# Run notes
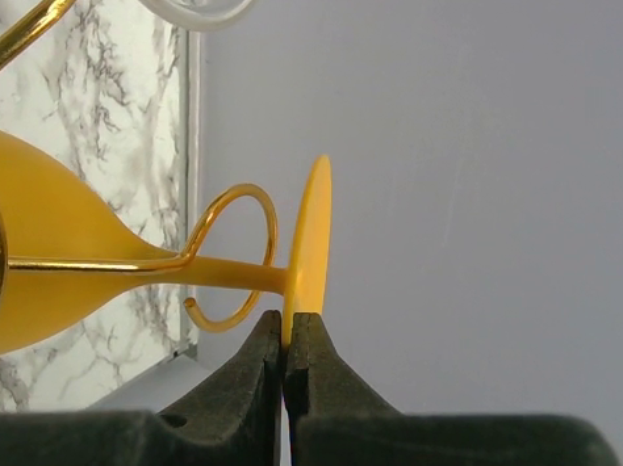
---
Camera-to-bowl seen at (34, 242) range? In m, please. 0.124
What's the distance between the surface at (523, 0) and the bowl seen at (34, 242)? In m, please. 0.423
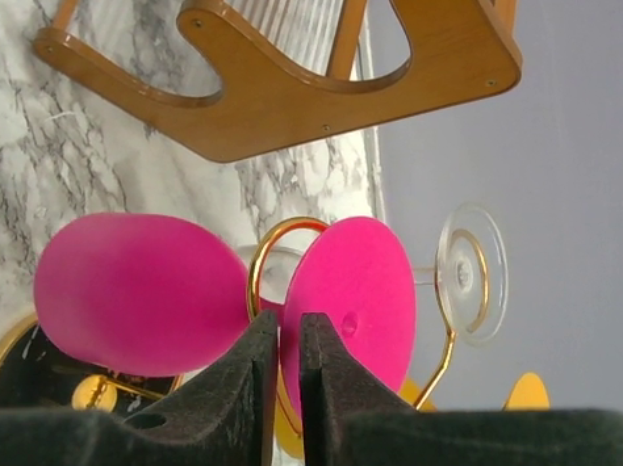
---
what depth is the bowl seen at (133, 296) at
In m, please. 0.215
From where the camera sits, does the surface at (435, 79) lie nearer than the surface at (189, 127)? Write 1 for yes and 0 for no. 1
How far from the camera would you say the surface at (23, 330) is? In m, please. 0.363
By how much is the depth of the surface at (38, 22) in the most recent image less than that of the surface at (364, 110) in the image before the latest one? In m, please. 0.102
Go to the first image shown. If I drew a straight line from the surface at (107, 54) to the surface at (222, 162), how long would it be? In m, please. 0.178
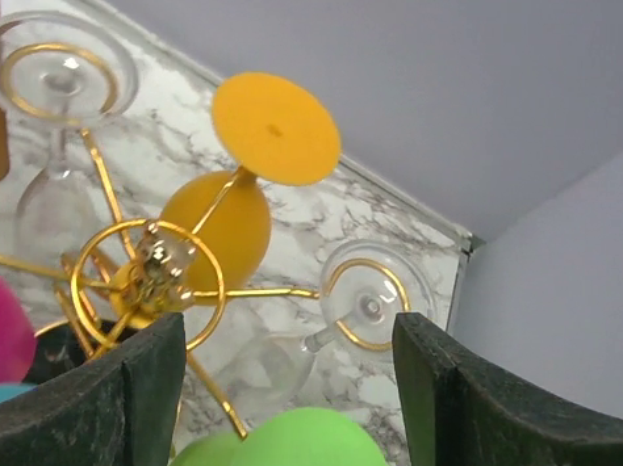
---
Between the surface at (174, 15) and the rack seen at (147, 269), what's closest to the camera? rack seen at (147, 269)
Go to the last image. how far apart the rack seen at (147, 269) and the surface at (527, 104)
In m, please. 0.548
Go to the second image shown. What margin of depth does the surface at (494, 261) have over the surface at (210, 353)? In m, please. 0.055
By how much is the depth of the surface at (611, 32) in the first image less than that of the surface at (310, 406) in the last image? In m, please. 0.150
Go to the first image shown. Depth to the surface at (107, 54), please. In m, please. 0.466
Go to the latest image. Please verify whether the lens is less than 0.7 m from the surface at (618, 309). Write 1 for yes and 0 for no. 1
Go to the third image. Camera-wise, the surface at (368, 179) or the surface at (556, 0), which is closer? surface at (556, 0)
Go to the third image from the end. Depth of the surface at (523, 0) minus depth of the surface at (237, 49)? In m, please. -0.138
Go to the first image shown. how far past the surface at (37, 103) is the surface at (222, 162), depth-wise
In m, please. 0.186
